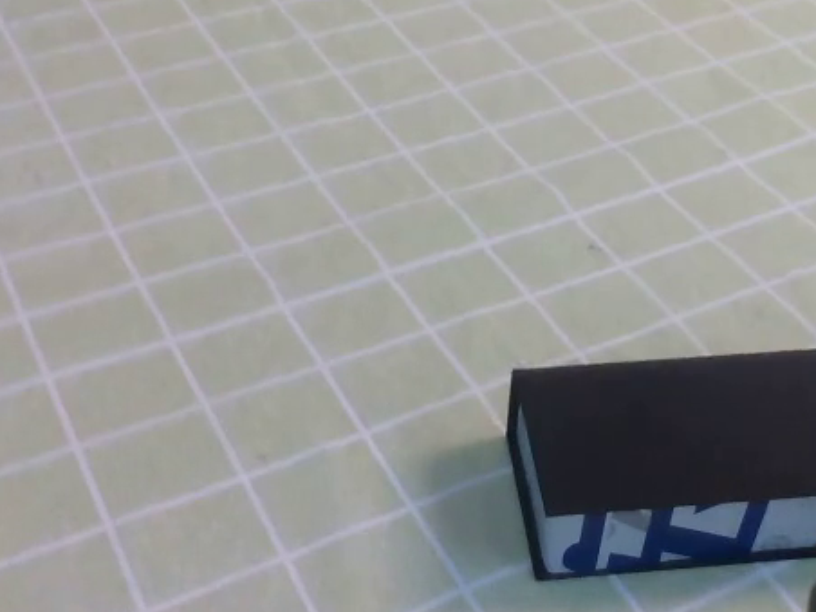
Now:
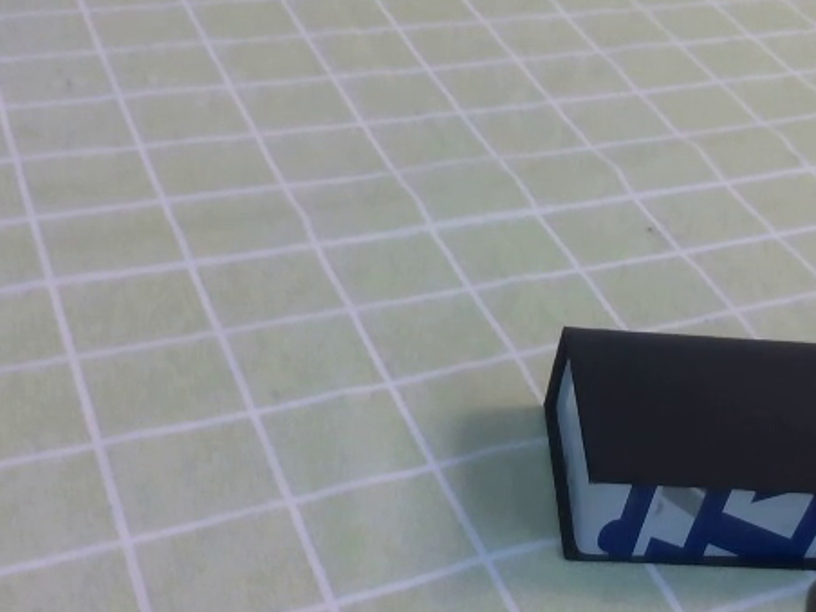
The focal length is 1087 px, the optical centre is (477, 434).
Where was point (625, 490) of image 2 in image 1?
[579, 519]
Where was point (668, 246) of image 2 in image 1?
[610, 261]
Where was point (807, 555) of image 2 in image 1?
[754, 549]
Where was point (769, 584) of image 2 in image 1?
[722, 579]
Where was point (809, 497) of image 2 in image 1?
[745, 503]
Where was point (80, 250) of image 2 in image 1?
[68, 341]
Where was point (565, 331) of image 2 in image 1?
[515, 373]
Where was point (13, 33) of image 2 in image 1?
out of view
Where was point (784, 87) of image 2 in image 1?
[710, 81]
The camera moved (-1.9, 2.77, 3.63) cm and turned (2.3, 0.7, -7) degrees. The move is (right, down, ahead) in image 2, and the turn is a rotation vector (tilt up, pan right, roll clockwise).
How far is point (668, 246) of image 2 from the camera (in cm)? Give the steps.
Same point in image 1: (610, 261)
Lens distortion: small
Without the rotation = (610, 261) rotated by (-2.3, -0.7, 7) degrees = (613, 322)
Parallax in y = 322 - 246 = 76 px
Pixels from centre = 322 - 434 = -112 px
Depth = (focal length * move down - pixels from centre * move ahead) / parallax = (1087 * 2.77 - (-112) * 3.63) / 76 = (3010.99 - (-406.56)) / 76 = 3417.55 / 76 = 45.0 cm
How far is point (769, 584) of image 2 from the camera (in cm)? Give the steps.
Same point in image 1: (722, 579)
Lens distortion: small
Without the rotation = (722, 579) rotated by (-2.3, -0.7, 7) degrees = (687, 651)
Parallax in x = 687 - 769 = -82 px
Pixels from centre = 687 - 477 = 210 px
Depth = (focal length * move right - pixels from centre * move ahead) / parallax = (1087 * (-1.9) - 210 * 3.63) / (-82) = (-2065.3 - 762.3) / (-82) = -2827.6 / (-82) = 34.5 cm
